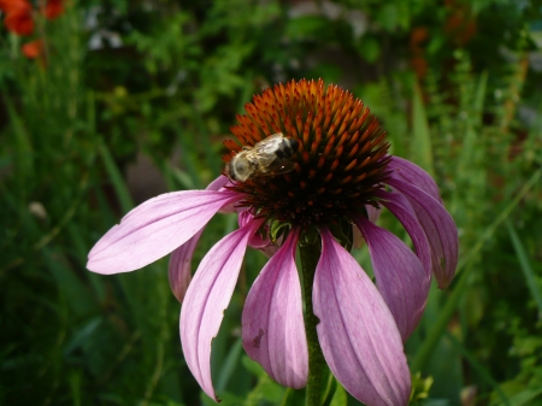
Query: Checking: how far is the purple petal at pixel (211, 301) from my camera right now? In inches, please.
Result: 6.5 in
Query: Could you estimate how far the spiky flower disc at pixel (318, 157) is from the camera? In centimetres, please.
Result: 18.3 cm
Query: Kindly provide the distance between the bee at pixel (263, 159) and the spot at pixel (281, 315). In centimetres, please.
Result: 3.1 cm
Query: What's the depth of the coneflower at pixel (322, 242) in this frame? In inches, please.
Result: 6.7 in
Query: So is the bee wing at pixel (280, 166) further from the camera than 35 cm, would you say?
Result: no
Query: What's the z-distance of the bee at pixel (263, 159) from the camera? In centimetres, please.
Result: 17.3 cm
